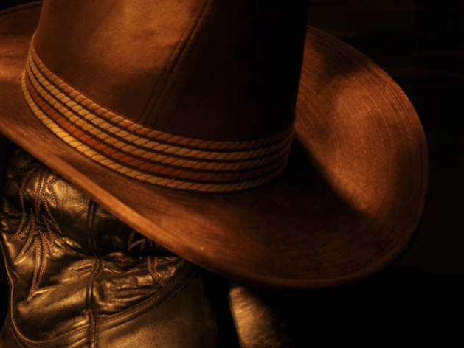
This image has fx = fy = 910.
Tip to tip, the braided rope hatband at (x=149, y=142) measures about 17.9 centimetres.
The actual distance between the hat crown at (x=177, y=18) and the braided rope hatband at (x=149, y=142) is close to 8.5 centimetres.
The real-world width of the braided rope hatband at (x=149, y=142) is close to 3.4 centimetres.
